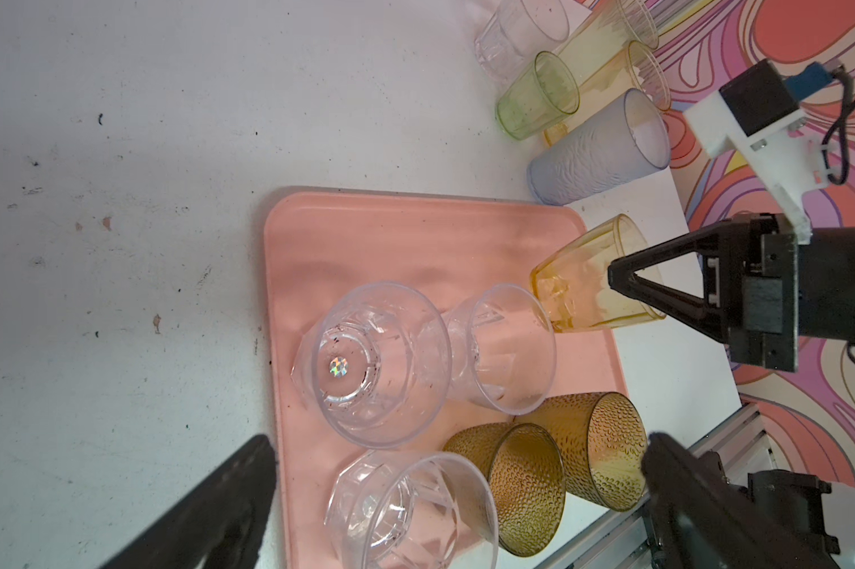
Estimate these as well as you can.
<question>left/right distance from the fingertips to the tray near (450,246)</question>
<answer>0.7 cm to the left</answer>
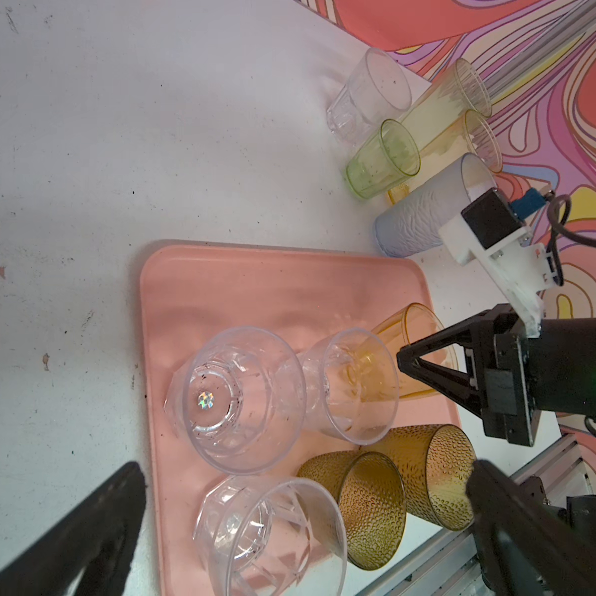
<question>left/right distance from the fingertips to the tray near (301,294)</question>
<answer>0.4 cm to the left</answer>
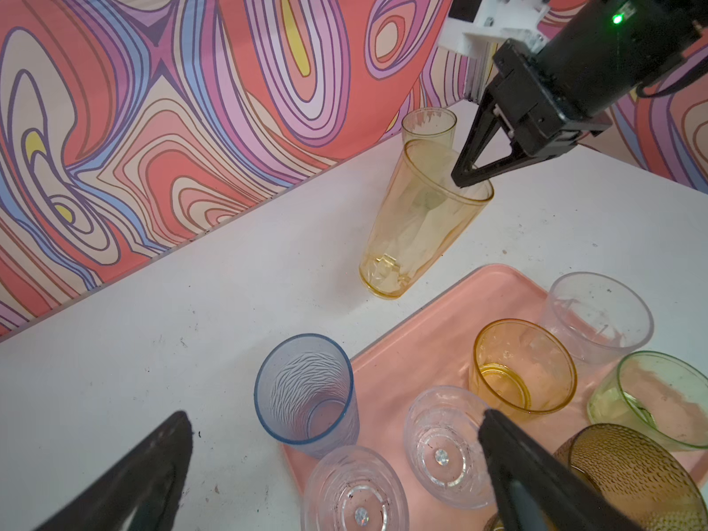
<question>left/right distance from the fingertips to the tray near (420,356)</question>
<answer>10.8 cm to the right</answer>
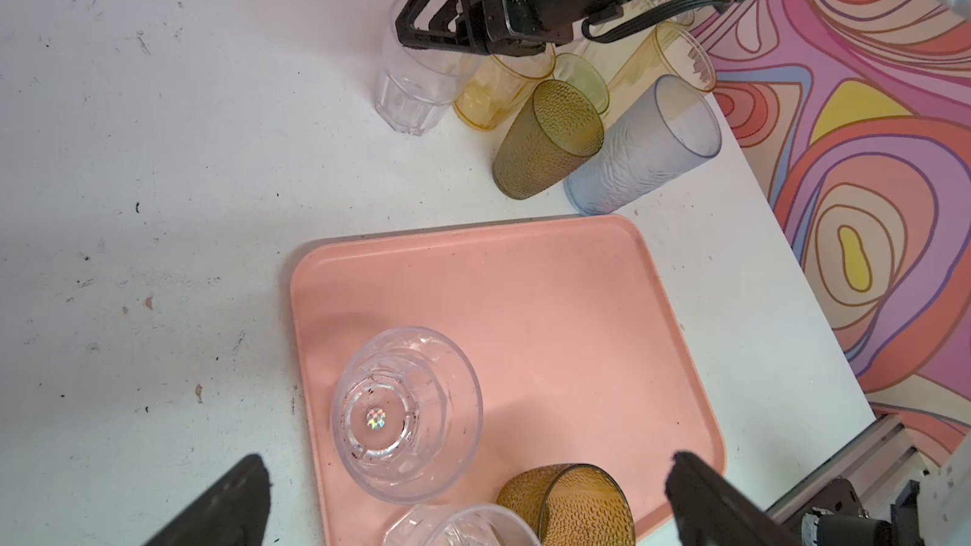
<question>left/right distance from the fingertips to the dimpled olive-brown tumbler near (552,140)</question>
<answer>7.1 cm to the right</answer>
